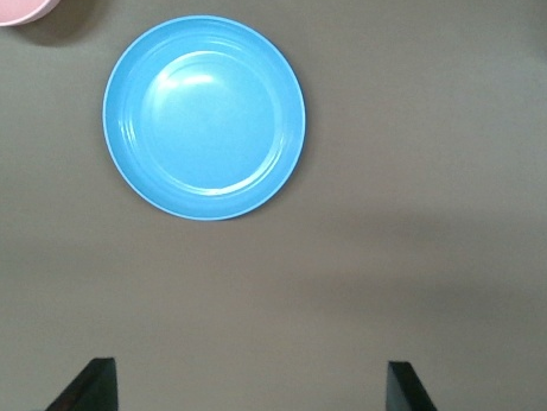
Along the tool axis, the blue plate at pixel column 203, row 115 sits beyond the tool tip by 32.3 cm.
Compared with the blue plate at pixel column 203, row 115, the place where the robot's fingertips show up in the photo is lower.
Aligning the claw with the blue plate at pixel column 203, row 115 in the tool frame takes 7.1 cm left and 11.5 cm up.
